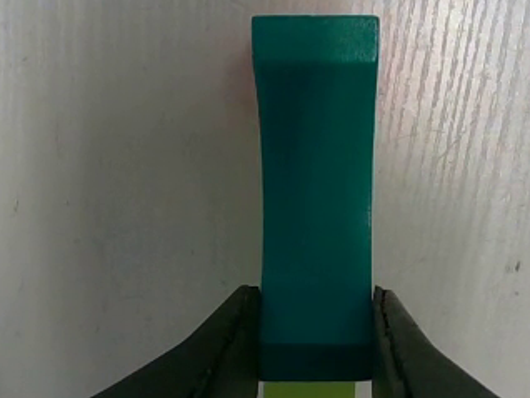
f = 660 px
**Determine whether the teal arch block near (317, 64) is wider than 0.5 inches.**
yes

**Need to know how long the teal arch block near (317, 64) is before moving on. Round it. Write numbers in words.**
three inches

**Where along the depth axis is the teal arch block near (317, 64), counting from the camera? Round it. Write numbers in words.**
five inches

